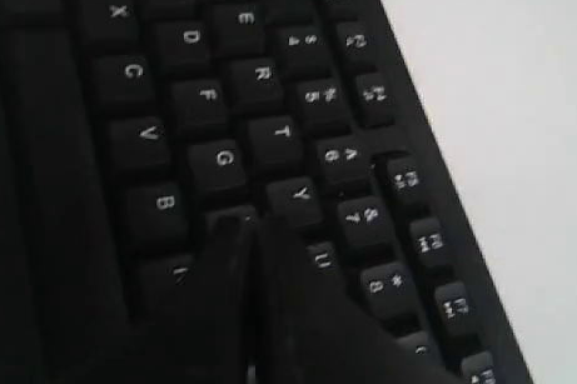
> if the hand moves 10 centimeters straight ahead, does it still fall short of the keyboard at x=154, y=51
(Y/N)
N
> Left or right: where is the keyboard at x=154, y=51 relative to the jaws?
left
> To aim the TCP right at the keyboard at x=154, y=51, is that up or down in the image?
up
